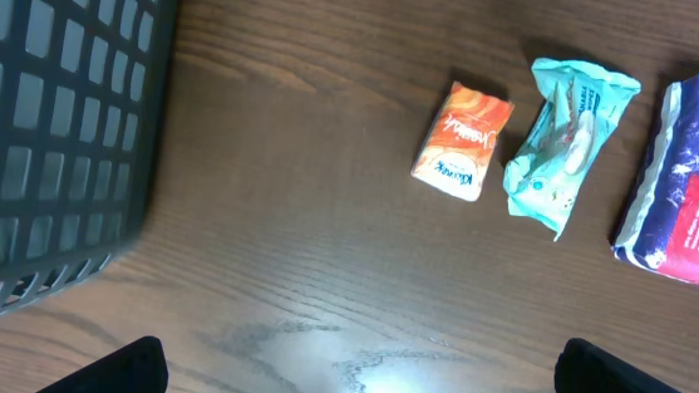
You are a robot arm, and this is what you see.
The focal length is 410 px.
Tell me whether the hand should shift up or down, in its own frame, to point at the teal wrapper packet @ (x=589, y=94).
up
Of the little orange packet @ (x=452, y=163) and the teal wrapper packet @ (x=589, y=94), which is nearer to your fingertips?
the little orange packet
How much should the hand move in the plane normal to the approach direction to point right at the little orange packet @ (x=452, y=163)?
right: 6.5 cm / down: 2.0 cm
